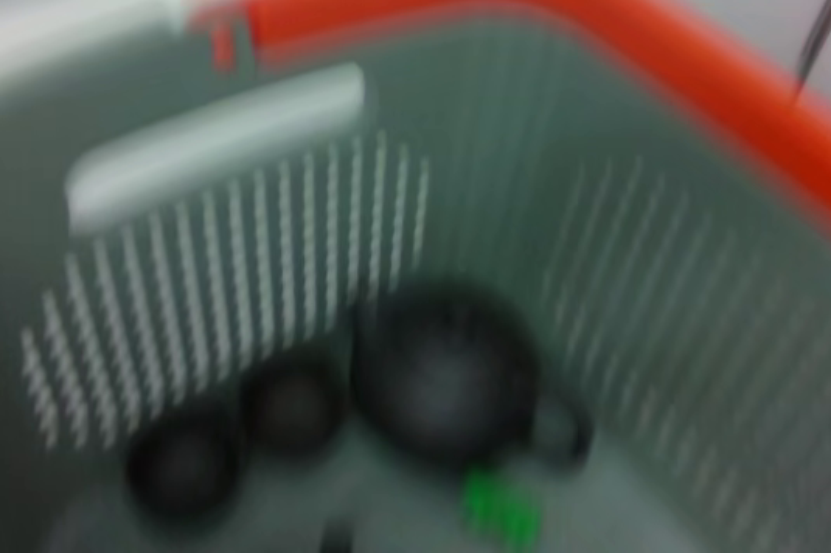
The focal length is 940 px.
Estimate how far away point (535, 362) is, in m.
0.395
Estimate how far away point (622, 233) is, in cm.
35.4
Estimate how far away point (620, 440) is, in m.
0.406
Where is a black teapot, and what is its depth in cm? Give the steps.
Location: (452, 382)
Endpoints: (467, 283), (474, 465)
Size in pixels = sqrt((474 - 467)^2 + (465 - 283)^2) = 182 px
Real size ≈ 7.5 cm
Depth = focal length * real size / size in pixels = 940 * 7.5 / 182 = 38.7 cm
